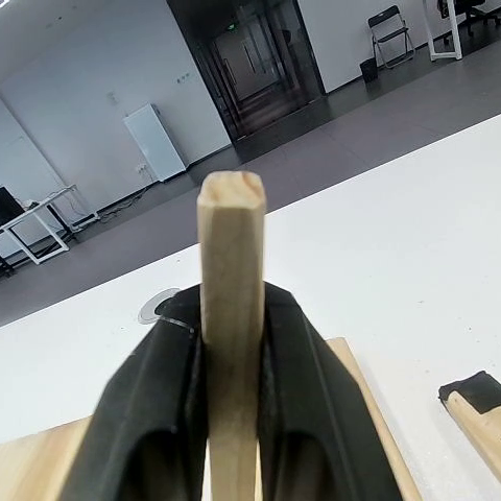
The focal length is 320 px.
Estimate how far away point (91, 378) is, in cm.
30.5
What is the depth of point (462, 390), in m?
0.147
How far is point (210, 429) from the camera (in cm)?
7.6
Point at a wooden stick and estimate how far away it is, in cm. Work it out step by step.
Location: (224, 251)
Endpoints: (203, 336), (261, 336)
Size in the image = 261 - 203 = 58 px
Actual size ≈ 1.2 cm
Depth = focal length · actual size / size in the image = 320 · 1.2 / 58 = 6.6 cm
